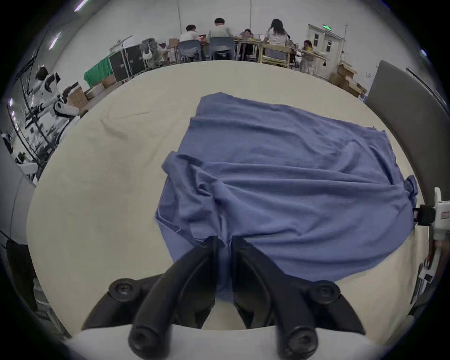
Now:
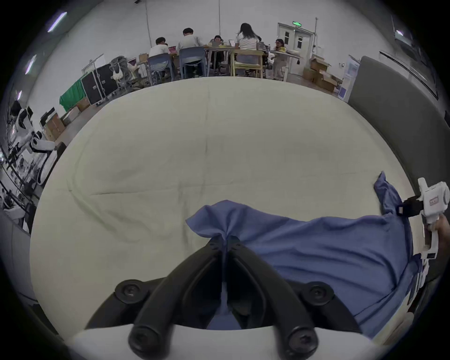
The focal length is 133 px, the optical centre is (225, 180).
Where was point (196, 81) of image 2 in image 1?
[223, 63]
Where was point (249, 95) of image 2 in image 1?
[271, 74]
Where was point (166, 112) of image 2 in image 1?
[200, 77]
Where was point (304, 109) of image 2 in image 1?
[317, 90]
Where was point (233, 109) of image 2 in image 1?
[255, 79]
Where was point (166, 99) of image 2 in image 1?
[200, 70]
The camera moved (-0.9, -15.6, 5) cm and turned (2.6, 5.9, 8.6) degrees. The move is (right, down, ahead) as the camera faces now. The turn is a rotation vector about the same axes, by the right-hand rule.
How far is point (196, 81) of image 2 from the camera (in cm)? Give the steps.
Match in image 1: (223, 63)
Lens distortion: too large to triangulate
Estimated depth: about 64.2 cm
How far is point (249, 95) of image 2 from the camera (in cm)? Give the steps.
Match in image 1: (271, 74)
Lens distortion: too large to triangulate
Estimated depth: about 47.4 cm
